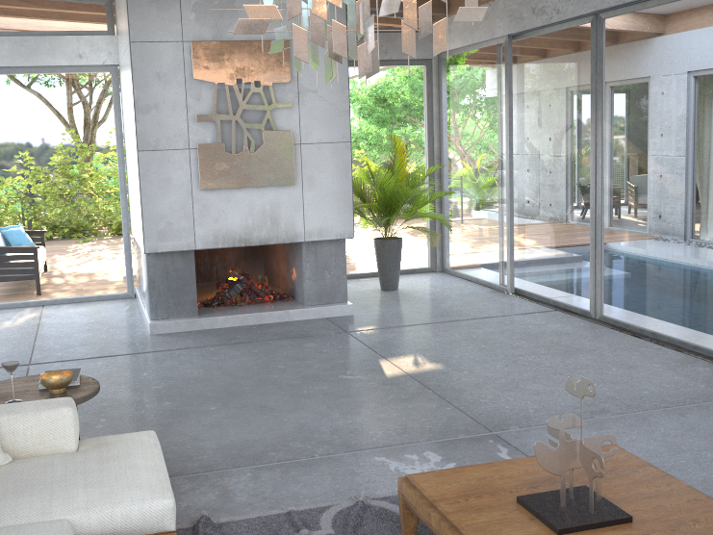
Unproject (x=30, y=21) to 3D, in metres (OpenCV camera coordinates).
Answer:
(-3.59, -2.70, 9.20)

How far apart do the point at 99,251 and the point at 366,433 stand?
5.66 metres

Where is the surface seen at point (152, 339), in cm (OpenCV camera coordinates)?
(-187, 66, 774)

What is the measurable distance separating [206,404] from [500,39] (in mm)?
5358

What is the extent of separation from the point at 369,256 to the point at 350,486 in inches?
259

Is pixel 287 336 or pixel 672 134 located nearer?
pixel 672 134

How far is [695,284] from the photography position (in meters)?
6.68

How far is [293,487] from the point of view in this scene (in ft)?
14.2

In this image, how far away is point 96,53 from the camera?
9398 mm

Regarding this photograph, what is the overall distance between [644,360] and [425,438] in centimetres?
236

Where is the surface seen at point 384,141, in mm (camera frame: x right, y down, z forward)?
(345, -1565, 10653)

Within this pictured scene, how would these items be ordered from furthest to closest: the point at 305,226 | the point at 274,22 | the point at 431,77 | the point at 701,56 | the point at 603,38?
the point at 431,77
the point at 305,226
the point at 603,38
the point at 701,56
the point at 274,22

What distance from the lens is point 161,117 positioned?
25.2 feet

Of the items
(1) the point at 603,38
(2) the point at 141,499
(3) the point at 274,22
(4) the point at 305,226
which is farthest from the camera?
(4) the point at 305,226

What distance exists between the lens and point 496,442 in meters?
4.92

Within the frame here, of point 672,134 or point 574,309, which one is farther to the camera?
point 574,309

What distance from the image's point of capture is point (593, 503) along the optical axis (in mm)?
3117

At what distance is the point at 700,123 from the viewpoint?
21.3ft

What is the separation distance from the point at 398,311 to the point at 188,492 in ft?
15.0

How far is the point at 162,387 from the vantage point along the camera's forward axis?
619 cm

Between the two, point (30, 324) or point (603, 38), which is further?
point (30, 324)

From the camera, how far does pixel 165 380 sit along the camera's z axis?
251 inches

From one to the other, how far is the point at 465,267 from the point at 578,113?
9.53 feet
